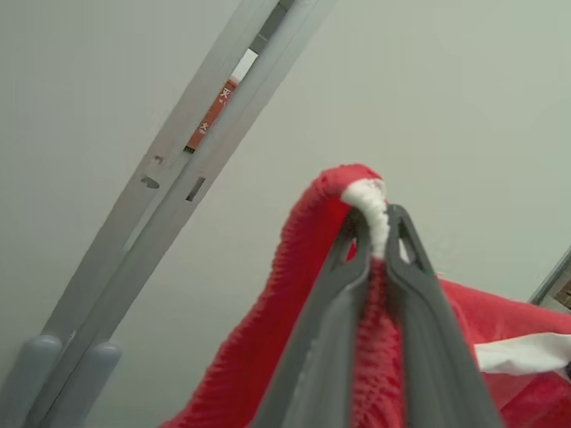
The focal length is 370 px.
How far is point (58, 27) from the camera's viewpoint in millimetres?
370

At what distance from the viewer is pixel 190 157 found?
0.46m

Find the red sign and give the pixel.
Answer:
(212, 116)

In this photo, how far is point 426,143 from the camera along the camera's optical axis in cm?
55.9

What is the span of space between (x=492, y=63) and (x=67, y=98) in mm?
572

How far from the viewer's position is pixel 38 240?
452 millimetres

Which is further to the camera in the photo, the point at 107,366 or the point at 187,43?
the point at 107,366

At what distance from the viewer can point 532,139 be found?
2.088 feet

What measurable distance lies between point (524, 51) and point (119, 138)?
0.61 metres

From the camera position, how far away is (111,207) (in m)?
0.46

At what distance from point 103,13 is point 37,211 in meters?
0.21

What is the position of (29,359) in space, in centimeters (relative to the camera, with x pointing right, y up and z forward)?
(-30.4, -17.5, 51.0)

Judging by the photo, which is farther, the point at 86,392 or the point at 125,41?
the point at 86,392

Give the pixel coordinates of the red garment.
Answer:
(236, 375)

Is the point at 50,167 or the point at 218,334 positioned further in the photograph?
the point at 218,334

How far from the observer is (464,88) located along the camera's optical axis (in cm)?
53.7

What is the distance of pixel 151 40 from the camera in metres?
0.40

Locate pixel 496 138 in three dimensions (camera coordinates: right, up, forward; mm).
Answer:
(382, 138, 606)

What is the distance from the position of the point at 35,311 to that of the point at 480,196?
694 mm
